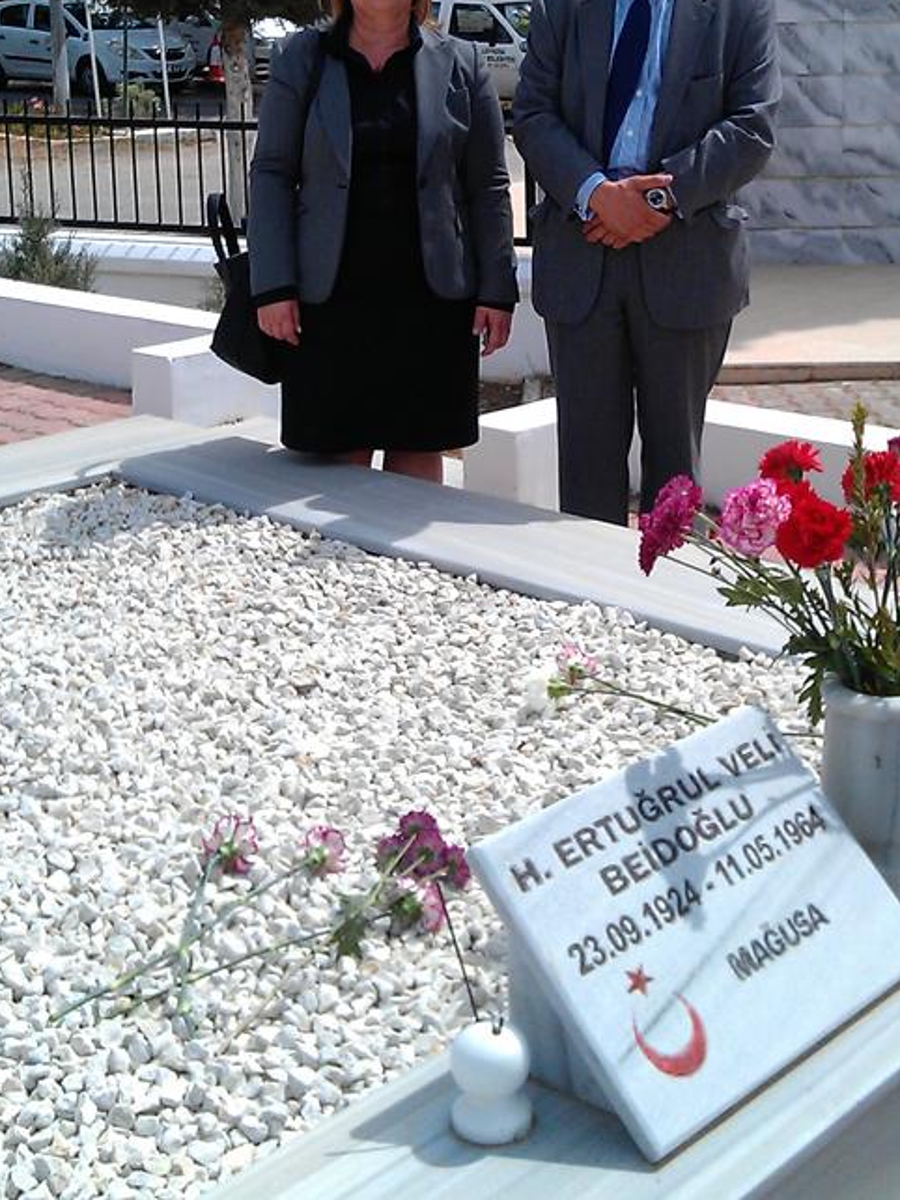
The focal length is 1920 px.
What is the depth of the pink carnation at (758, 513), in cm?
248.6
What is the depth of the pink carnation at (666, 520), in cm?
261.3
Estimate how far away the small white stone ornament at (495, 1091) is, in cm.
217.0
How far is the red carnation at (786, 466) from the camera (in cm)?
259.0
